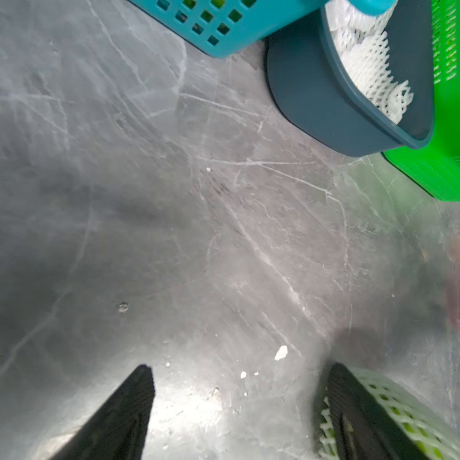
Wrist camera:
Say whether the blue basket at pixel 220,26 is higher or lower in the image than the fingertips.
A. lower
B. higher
B
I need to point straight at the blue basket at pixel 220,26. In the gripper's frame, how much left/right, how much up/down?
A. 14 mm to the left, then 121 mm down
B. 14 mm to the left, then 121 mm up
B
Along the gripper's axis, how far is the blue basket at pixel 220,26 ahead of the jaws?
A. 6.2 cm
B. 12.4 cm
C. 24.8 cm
B
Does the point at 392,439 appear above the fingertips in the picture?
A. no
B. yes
A
